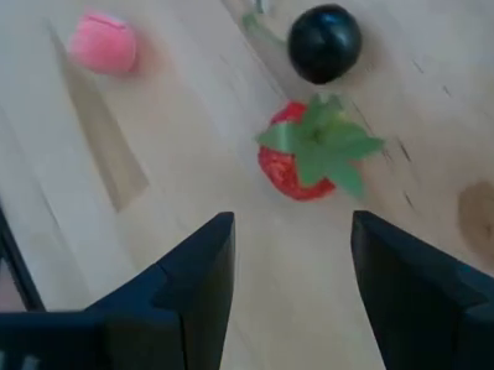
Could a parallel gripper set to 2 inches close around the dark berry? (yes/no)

Yes.

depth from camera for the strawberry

5.1 inches.

